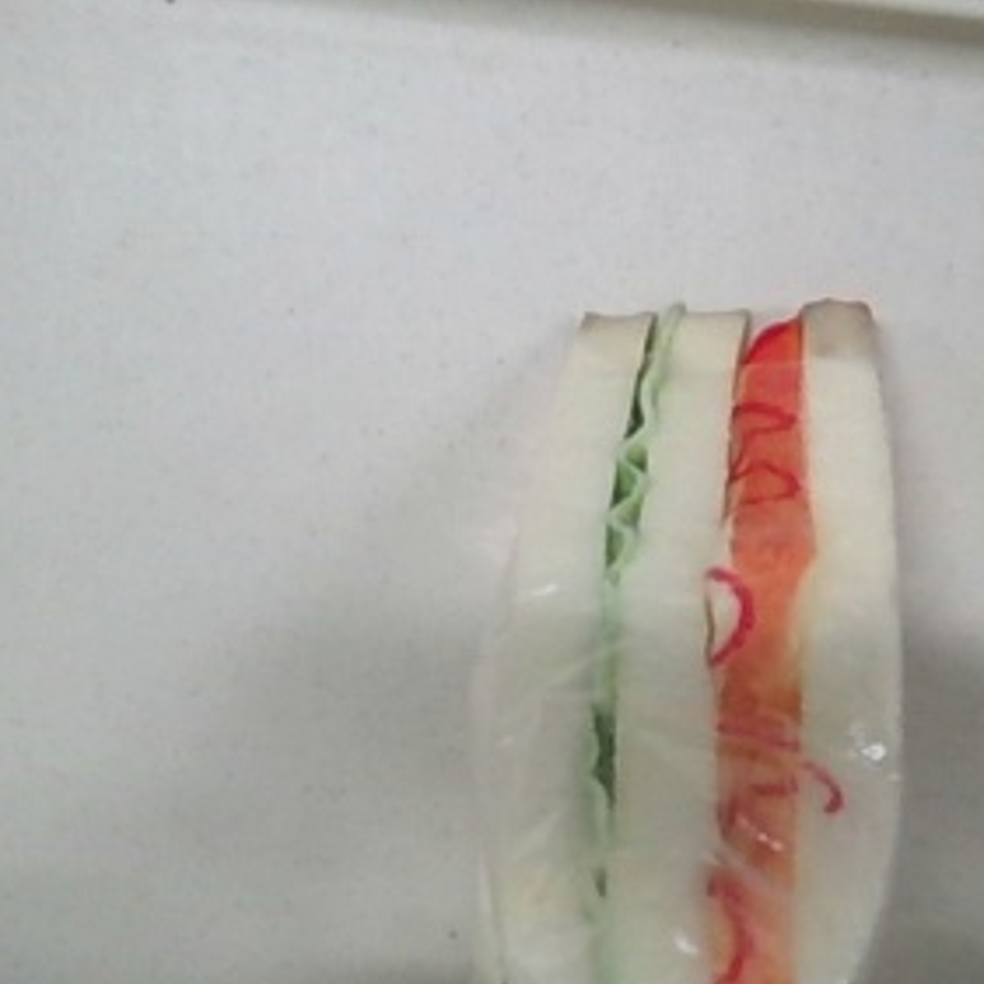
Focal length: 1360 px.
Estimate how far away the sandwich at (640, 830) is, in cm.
15.3
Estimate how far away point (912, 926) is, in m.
0.233
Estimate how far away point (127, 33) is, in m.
0.211
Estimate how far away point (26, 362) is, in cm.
22.0
